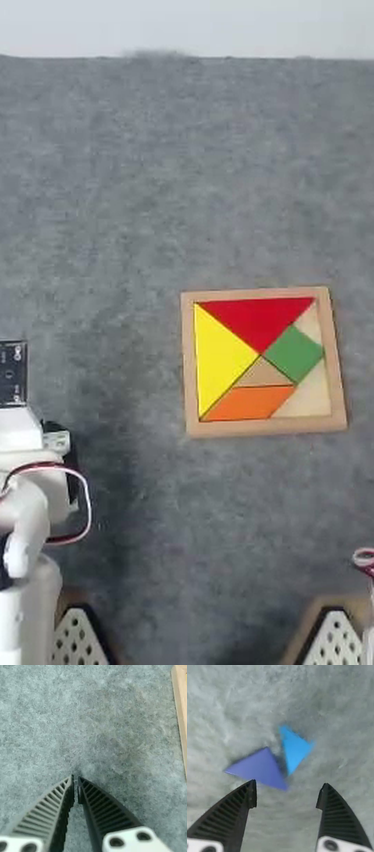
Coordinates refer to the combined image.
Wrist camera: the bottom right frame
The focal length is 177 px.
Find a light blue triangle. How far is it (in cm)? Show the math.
Position in the image: (295, 748)
Endpoints: (284, 750), (313, 745)
Span in the image = √((313 - 284)² + (750 - 745)²) = 29 px
True span ≈ 2.9 cm
Distance from the camera = focal length · true span / span in the image = 177 · 2.9 / 29 = 17.7 cm
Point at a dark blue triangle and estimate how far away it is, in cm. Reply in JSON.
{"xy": [260, 768], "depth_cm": 16.9}
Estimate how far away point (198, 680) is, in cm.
15.2
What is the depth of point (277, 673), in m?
0.15
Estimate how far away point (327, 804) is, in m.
0.10
